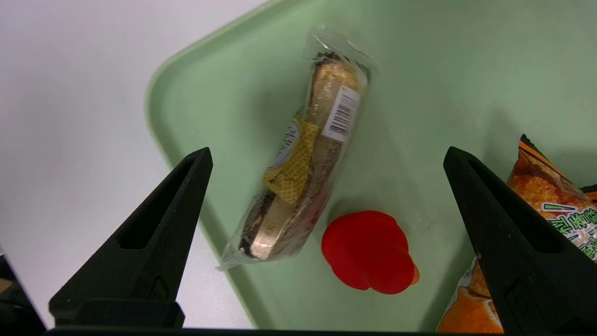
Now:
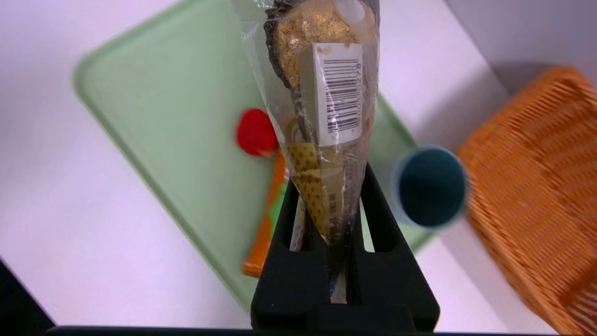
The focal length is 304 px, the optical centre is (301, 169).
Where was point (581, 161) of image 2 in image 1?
out of view
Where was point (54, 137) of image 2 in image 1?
[120, 184]
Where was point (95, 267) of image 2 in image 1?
out of view
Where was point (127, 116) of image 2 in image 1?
[222, 168]
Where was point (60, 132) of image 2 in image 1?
[127, 178]
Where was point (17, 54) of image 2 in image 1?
[83, 47]
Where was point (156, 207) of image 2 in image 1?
[246, 316]
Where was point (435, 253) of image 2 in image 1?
out of view
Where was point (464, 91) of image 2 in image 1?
out of view
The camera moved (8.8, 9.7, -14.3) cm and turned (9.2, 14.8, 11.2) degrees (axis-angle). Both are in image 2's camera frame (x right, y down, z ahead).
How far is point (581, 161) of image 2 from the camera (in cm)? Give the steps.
Same point in image 1: out of view, so can't triangulate
Depth ≈ 36.6 cm
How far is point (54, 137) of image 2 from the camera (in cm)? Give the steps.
Same point in image 1: (120, 184)
Lens distortion: small
With the camera's turn undone = (120, 184) rotated by (-9.2, -14.8, -11.2) degrees = (-4, 297)
Disparity in y = 297 - 137 = 160 px
Pixels from centre = 297 - 169 = 128 px
Depth = (focal length × move down - pixels from centre × move ahead) / disparity = (304 × 9.7 - 128 × (-14.3)) / 160 = (2948.8 - (-1830.4)) / 160 = 4779.2 / 160 = 29.9 cm
